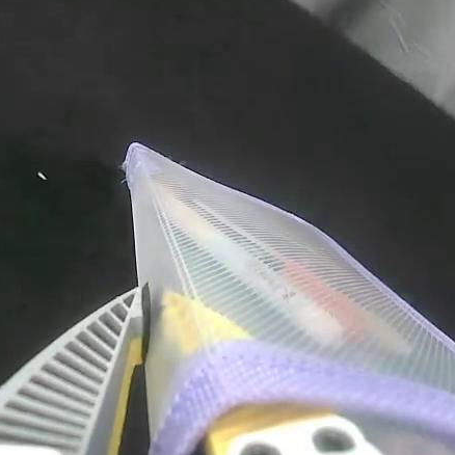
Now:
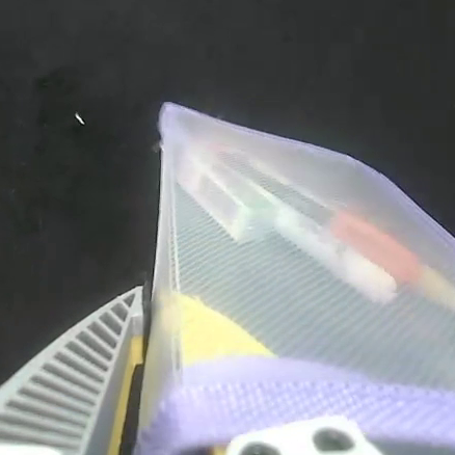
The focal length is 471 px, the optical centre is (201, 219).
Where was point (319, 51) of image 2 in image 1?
[238, 132]
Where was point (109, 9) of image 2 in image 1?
[62, 96]
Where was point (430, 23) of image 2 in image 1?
[323, 113]
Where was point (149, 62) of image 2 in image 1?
[96, 137]
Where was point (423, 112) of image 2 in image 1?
[327, 179]
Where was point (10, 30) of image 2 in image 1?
out of view
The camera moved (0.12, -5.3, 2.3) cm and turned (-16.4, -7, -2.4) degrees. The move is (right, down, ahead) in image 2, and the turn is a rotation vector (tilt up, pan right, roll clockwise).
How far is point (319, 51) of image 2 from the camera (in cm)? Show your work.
In image 1: (238, 132)
Lens distortion: small
With the camera's turn undone = (238, 132) rotated by (16.4, 7, 2.4) degrees = (311, -20)
Parallax in y = -20 - 51 = -71 px
Pixels from centre = -20 - 219 = -239 px
Depth = (focal length * move down - pixels from centre * move ahead) / parallax = (471 * (-5.3) - (-239) * 2.3) / (-71) = (-2496.3 - (-549.7)) / (-71) = -1946.6 / (-71) = 27.4 cm
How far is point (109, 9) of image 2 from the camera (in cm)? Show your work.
In image 1: (62, 96)
Lens distortion: small
With the camera's turn undone = (62, 96) rotated by (16.4, 7, 2.4) degrees = (118, -63)
Parallax in y = -63 - 9 = -72 px
Pixels from centre = -63 - 219 = -282 px
Depth = (focal length * move down - pixels from centre * move ahead) / parallax = (471 * (-5.3) - (-282) * 2.3) / (-72) = (-2496.3 - (-648.6)) / (-72) = -1847.7 / (-72) = 25.7 cm
